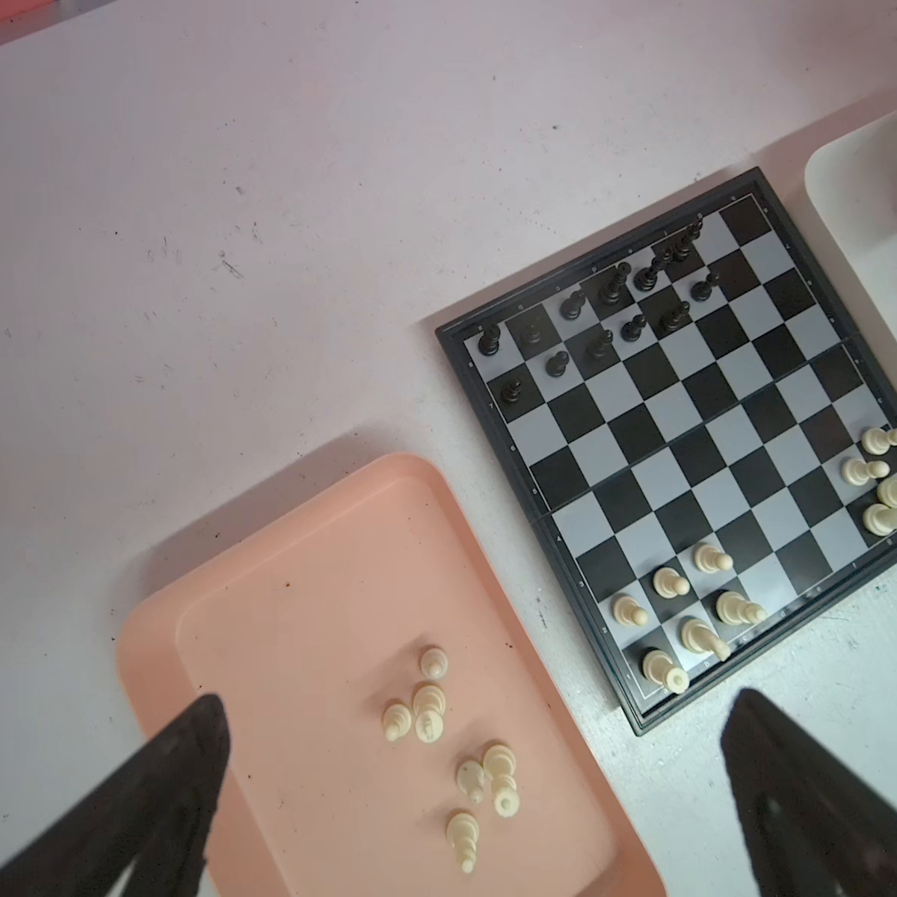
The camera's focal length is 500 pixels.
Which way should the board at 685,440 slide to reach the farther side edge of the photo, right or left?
left
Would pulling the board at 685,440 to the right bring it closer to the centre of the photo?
no
